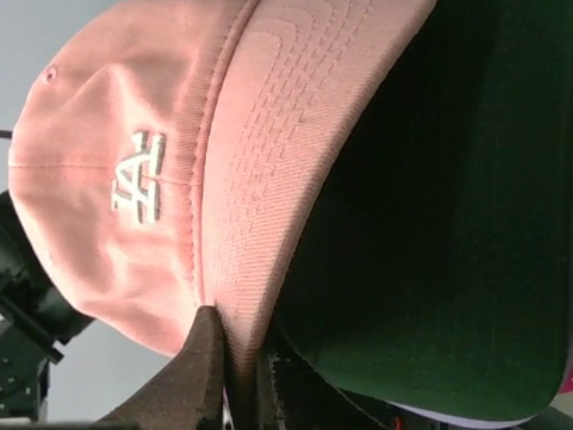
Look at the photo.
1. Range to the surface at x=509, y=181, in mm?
138
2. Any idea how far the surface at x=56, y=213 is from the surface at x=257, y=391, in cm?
10.9
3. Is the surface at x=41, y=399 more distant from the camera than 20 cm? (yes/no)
Yes
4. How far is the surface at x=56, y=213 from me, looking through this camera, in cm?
16.8
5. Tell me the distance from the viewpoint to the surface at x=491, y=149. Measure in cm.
14.0
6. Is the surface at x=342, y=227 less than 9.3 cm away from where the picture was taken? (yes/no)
No
